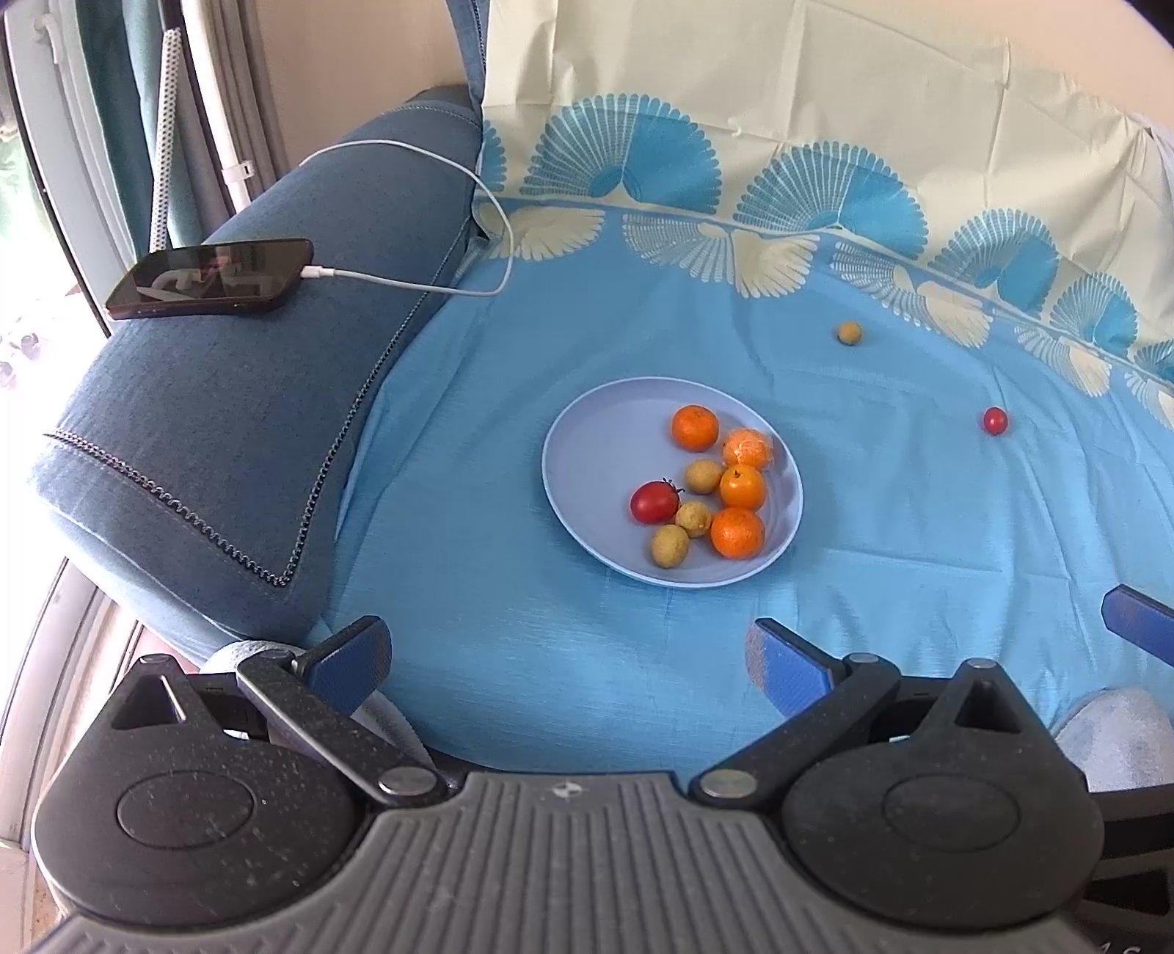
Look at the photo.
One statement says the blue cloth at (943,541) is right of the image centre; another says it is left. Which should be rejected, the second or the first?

the second

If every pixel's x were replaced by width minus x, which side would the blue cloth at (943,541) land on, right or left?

left

